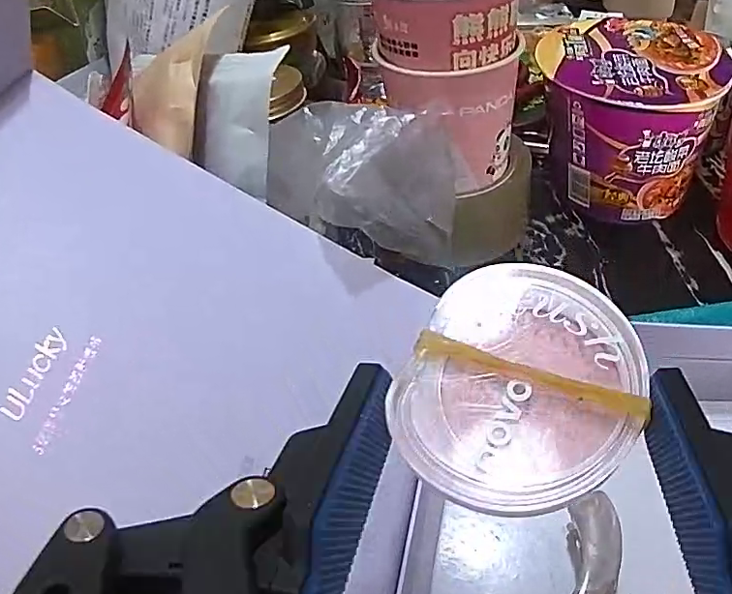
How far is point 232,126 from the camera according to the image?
0.263 m

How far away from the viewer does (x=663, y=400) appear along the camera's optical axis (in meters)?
0.098

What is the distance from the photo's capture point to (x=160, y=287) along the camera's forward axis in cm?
20.3

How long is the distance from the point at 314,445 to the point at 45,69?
0.418m

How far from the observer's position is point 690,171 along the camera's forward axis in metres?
0.343

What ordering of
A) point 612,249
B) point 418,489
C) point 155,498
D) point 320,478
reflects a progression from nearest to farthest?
point 320,478
point 155,498
point 418,489
point 612,249

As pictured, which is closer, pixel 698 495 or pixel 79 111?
pixel 698 495

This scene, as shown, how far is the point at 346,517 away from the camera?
9.2 centimetres

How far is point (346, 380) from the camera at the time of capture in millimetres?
216

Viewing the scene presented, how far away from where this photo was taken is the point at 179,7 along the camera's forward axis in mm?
329

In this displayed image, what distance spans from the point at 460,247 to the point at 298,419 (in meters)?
0.193

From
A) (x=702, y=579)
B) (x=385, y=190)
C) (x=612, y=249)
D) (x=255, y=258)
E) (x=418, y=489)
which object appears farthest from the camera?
(x=612, y=249)

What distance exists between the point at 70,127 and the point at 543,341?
0.674ft

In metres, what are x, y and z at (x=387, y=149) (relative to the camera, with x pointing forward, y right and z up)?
(0.229, 0.008, 0.058)

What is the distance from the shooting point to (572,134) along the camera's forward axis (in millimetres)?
343

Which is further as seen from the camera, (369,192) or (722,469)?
(369,192)

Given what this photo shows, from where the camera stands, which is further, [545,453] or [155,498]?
[155,498]

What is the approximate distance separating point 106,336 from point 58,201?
0.057 meters

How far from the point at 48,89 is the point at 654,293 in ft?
1.129

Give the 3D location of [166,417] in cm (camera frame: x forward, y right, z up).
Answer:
(18.1, -6.5, -3.9)

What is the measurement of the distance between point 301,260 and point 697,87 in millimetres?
250

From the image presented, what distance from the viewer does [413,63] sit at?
28.5 cm

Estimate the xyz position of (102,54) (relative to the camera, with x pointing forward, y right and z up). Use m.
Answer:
(0.405, -0.216, 0.175)
